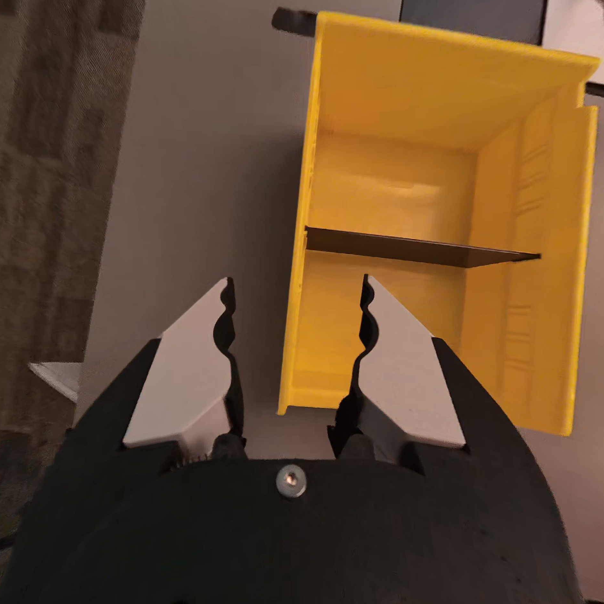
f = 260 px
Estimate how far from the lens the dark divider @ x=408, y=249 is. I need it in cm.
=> 23.5 cm from the camera.
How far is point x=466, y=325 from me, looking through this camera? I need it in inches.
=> It's 11.2 in away.
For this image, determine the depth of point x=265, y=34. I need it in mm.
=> That's 278 mm.
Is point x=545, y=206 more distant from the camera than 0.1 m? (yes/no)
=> yes
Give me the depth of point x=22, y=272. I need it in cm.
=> Its depth is about 94.4 cm.
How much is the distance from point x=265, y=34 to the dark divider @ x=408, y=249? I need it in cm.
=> It comes to 28.0 cm.
